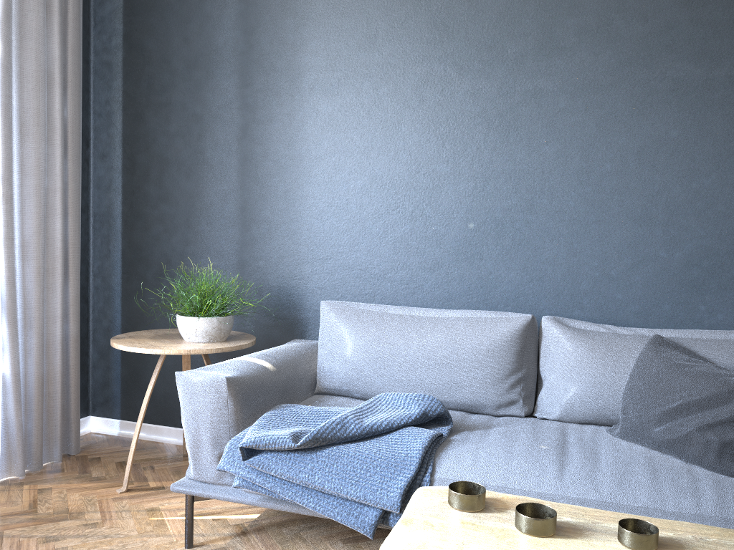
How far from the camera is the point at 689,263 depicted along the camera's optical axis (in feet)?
8.03

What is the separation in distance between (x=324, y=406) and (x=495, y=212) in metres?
1.07

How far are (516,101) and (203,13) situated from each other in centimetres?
155

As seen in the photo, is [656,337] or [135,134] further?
[135,134]

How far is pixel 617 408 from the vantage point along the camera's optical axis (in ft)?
7.12

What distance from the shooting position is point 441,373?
2.35 m

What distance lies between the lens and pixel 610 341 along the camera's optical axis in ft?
7.31

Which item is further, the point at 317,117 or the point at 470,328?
the point at 317,117

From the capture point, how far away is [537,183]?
260 cm

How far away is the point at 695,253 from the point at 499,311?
2.56 feet

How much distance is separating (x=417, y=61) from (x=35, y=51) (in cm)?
160

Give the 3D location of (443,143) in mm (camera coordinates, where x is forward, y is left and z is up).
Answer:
(2709, -325, 604)

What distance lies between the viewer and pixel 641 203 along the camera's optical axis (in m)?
2.49

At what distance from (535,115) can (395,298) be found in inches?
37.9

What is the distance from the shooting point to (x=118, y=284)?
326cm

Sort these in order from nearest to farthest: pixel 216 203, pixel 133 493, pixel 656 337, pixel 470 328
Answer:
pixel 656 337 < pixel 470 328 < pixel 133 493 < pixel 216 203

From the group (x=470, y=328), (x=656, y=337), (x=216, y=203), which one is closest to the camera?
(x=656, y=337)

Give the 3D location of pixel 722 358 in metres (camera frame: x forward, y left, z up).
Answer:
(2.10, -1.18, -0.24)

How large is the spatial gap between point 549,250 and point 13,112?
2.24 meters

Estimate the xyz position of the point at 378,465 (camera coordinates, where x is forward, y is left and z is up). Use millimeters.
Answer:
(1880, -35, -533)

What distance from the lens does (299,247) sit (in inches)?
116

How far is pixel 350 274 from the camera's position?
9.41 ft

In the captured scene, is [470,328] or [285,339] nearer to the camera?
[470,328]
